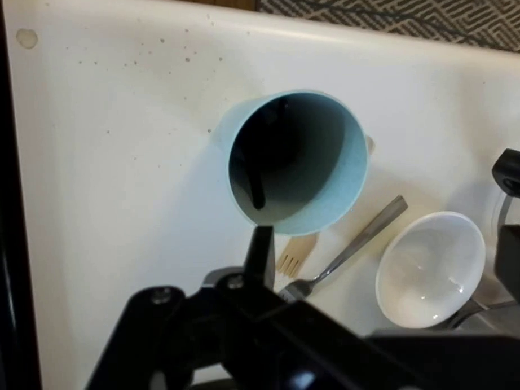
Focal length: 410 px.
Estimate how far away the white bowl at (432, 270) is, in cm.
43.2
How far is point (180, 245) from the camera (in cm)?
35.8
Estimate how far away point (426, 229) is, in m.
0.438
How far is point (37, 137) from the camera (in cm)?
30.2
